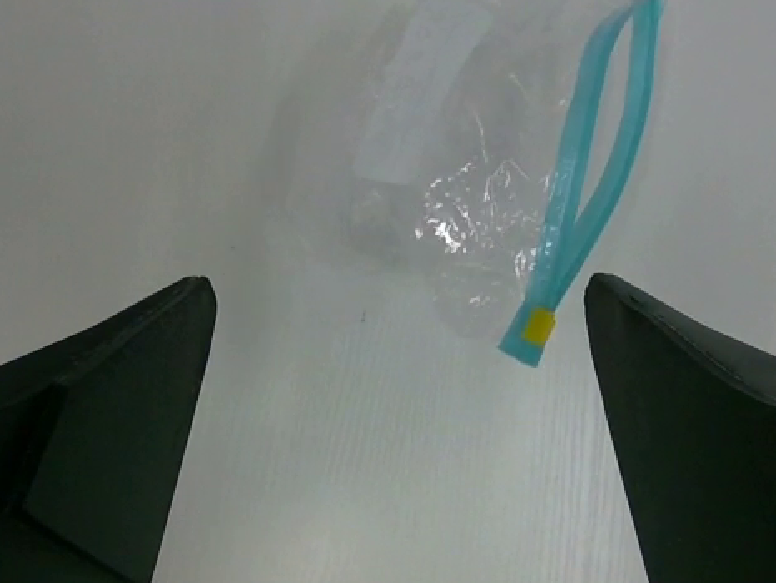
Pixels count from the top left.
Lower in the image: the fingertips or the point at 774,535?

the point at 774,535

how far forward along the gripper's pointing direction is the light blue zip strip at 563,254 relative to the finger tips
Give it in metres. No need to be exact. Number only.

0.08

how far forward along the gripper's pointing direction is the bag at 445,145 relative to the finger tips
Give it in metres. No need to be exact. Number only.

0.20

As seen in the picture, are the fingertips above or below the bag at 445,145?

below

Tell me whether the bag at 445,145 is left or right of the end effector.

right

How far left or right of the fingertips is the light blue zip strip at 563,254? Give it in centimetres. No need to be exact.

7 right

